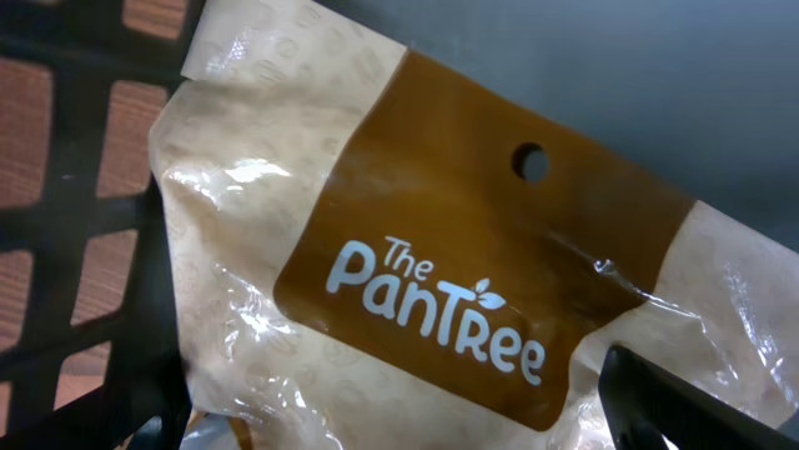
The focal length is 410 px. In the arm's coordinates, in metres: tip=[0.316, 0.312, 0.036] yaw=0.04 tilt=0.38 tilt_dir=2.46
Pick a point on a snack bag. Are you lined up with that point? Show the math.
Snack bag: at (415, 286)
Going straight down, the gripper lands at: (396, 369)
Gap right in the image ≈ 0.005 m
Gap up in the image ≈ 0.023 m
Image right, in the arm's axes = (cos(yaw), sin(yaw)) = (cos(0.04), sin(0.04)) = (0.999, 0.040)
Image up, in the arm's axes = (-sin(yaw), cos(yaw)) = (-0.040, 0.999)
Move = gap right * image right + gap up * image up = 0.005 * (0.999, 0.040) + 0.023 * (-0.040, 0.999) = (0.004, 0.023) m
Goal = tip + move = (0.316, 0.312) + (0.004, 0.023) = (0.320, 0.335) m
Length of the move = sqrt(0.004^2 + 0.023^2) = 0.023 m
Lined up (within 0.02 m)? 0.023 >= 0.02, so no
